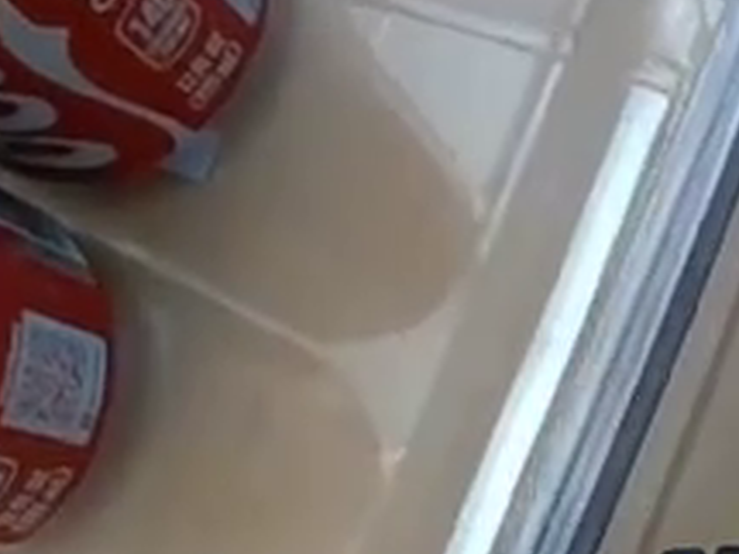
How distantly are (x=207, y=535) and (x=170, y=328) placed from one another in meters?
0.04

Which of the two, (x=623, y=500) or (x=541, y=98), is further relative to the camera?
(x=541, y=98)

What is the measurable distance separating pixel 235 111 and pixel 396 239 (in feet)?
0.13

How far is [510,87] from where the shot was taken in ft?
0.62

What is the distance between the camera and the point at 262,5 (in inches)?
7.47

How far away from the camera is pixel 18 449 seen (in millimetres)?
167

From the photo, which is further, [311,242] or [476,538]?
[311,242]

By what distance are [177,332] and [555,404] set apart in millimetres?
68

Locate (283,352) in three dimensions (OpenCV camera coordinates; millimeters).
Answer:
(-14, 13, 190)

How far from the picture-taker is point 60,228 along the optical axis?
0.617 feet

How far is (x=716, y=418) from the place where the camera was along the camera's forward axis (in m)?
0.16

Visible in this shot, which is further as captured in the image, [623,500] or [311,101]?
[311,101]

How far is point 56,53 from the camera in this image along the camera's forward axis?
0.544ft

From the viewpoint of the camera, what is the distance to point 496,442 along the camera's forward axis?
0.17 m

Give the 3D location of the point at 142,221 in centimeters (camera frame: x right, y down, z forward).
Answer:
(-3.8, -0.9, 20.7)

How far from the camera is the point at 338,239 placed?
193 mm

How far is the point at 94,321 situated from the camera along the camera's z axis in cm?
18.0

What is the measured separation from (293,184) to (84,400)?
0.05 metres

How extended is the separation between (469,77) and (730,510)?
0.09m

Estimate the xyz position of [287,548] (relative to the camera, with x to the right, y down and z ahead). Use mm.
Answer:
(-13, 44, 180)

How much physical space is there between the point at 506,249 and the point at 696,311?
0.03 m
